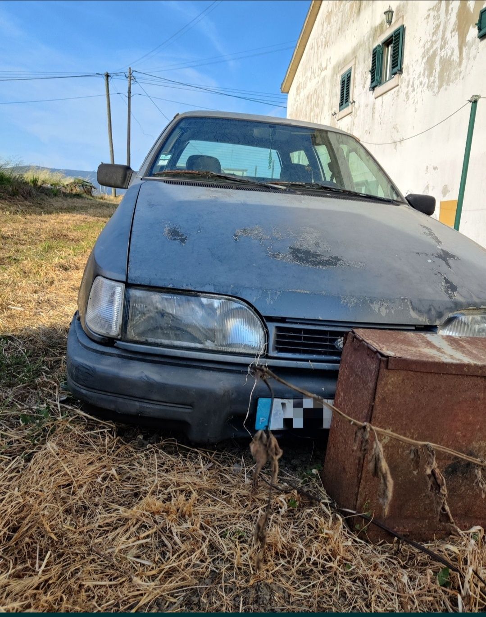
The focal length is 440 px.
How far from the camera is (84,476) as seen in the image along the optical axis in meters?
1.54

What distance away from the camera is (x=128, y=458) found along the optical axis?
1655mm

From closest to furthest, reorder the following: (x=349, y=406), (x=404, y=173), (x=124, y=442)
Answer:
1. (x=349, y=406)
2. (x=124, y=442)
3. (x=404, y=173)

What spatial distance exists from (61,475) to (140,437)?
13.1 inches

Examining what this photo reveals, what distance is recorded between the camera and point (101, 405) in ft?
5.04

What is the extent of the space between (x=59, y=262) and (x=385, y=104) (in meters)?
7.58

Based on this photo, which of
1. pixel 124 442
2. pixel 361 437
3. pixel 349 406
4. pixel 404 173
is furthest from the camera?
pixel 404 173

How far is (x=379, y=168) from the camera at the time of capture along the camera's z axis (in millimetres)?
2982

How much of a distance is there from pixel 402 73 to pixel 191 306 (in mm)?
9025

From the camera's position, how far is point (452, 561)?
1.31m

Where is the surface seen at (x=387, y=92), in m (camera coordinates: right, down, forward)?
(3.05, -4.57, 9.23)

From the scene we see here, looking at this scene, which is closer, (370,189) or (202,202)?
(202,202)

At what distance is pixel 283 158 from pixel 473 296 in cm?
158

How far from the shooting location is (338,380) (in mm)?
1441

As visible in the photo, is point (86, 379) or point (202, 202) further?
point (202, 202)

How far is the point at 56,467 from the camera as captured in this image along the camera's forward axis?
1570 millimetres

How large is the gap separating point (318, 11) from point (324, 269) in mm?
15215

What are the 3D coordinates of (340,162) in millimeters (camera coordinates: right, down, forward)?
(657, -984, 2941)

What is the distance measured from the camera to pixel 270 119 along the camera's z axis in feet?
10.00

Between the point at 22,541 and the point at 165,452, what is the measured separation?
559 millimetres

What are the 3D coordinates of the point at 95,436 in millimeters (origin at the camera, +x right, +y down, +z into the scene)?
(-600, 522, 1773)

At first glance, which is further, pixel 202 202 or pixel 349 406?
pixel 202 202

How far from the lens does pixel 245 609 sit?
112 cm
